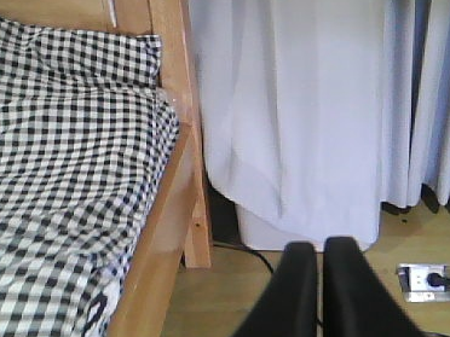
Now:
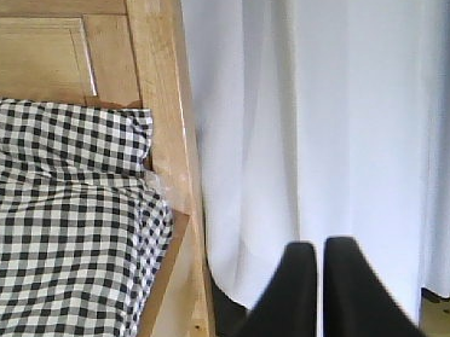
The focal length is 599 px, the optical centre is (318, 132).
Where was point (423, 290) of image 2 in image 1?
[384, 203]
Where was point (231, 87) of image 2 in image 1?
[222, 22]
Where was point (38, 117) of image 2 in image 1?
[72, 40]
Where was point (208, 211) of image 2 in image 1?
[205, 125]
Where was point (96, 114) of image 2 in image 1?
[116, 38]
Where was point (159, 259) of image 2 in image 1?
[169, 149]
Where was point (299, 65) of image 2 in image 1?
[276, 0]
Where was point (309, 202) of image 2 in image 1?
[286, 115]
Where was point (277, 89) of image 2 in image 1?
[259, 23]
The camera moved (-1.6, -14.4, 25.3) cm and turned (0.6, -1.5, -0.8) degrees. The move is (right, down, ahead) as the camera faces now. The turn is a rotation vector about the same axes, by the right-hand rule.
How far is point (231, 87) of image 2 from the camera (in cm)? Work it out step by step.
Same point in image 1: (222, 22)
Lens distortion: small
Corrected for the turn = (222, 22) rotated by (-0.6, 1.5, 0.8) degrees = (240, 28)
Disparity in y = 28 - 87 = -59 px
Pixels from centre = 28 - 132 = -104 px
Depth = (focal length × move down - pixels from centre × move ahead) / disparity = (599 × (-14.4) - (-104) × 25.3) / (-59) = (-8625.6 - (-2631.2)) / (-59) = -5994.4 / (-59) = 101.6 cm
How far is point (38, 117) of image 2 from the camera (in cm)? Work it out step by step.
Same point in image 1: (72, 40)
Lens distortion: small
Corrected for the turn = (72, 40) rotated by (-0.6, 1.5, 0.8) degrees = (92, 44)
Disparity in y = 44 - 117 = -73 px
Pixels from centre = 44 - 132 = -88 px
Depth = (focal length × move down - pixels from centre × move ahead) / disparity = (599 × (-14.4) - (-88) × 25.3) / (-73) = (-8625.6 - (-2226.4)) / (-73) = -6399.2 / (-73) = 87.7 cm
